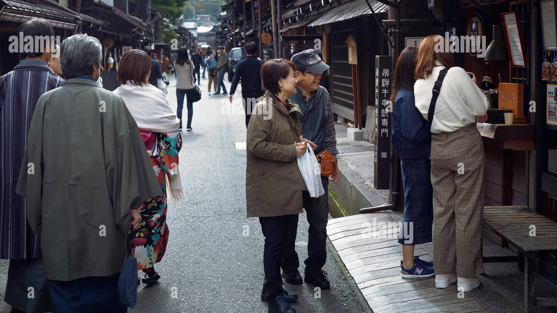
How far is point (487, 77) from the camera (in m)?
6.488
